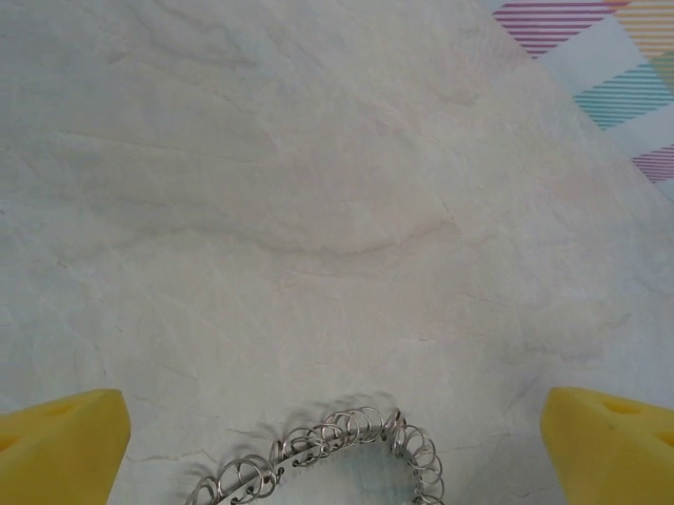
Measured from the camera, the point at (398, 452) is 0.279 m away.
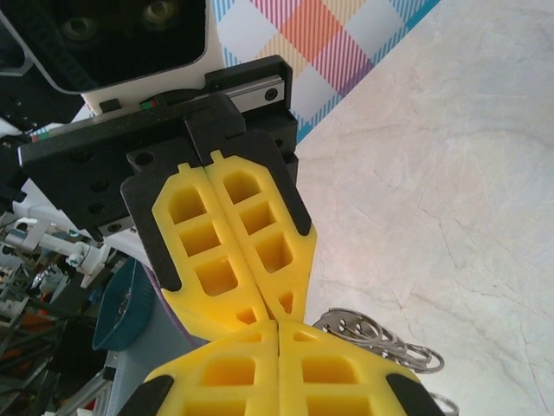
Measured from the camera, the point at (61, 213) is 0.395 m away.
